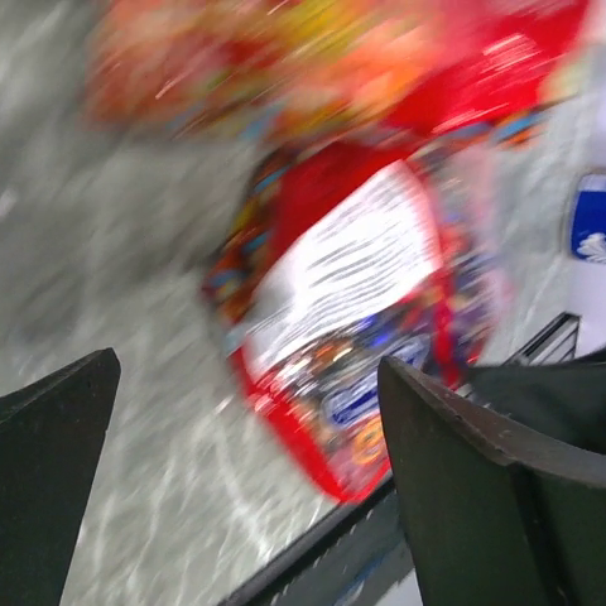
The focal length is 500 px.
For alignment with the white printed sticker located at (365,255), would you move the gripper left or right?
Should be right.

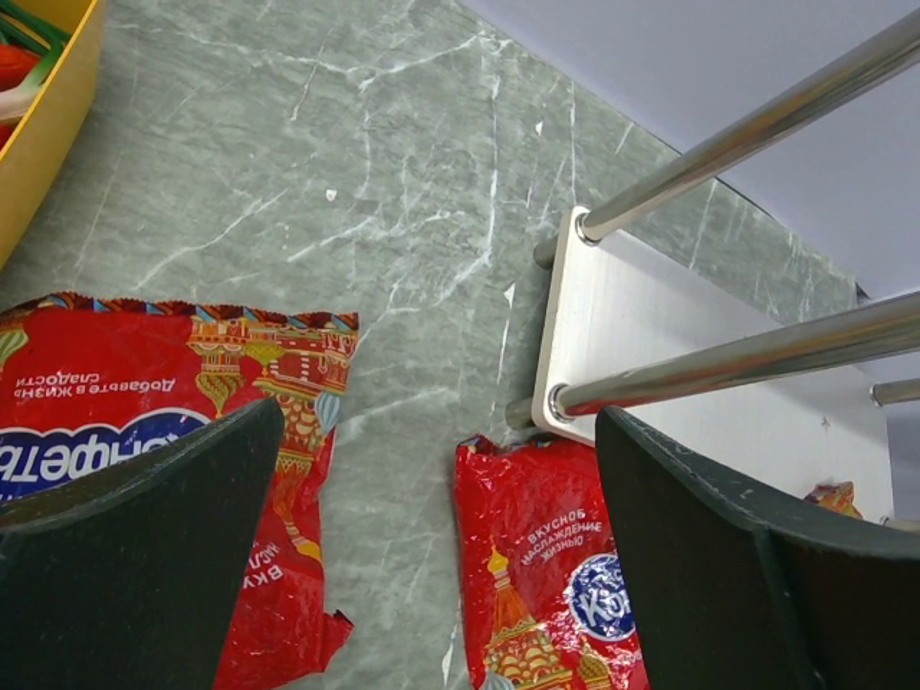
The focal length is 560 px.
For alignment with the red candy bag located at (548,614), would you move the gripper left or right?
Should be right.

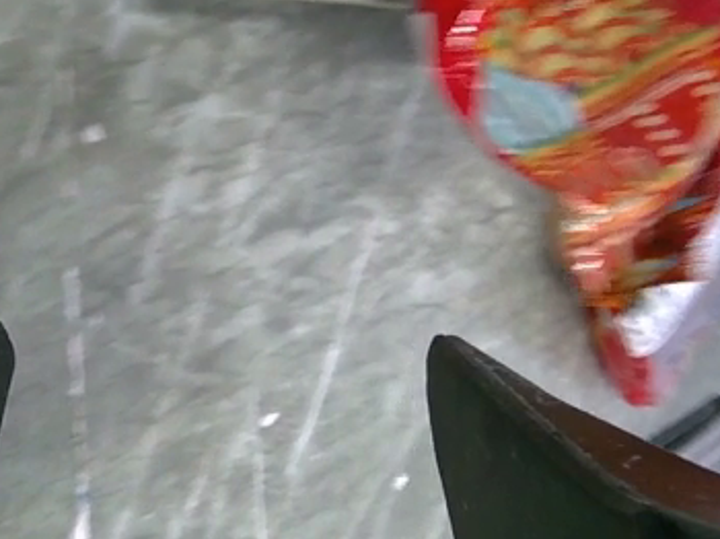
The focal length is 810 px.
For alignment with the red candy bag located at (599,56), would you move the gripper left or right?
Should be right.

